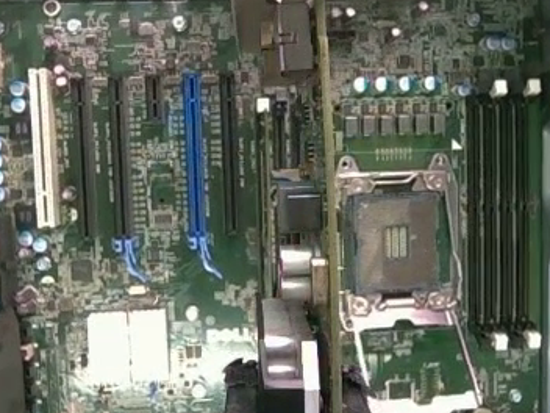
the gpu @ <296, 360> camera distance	4.8 inches
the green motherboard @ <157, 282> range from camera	13.9 inches
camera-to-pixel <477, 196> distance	14.4 inches
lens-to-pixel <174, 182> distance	13.7 inches
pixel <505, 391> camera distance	15.0 inches
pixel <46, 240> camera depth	13.4 inches
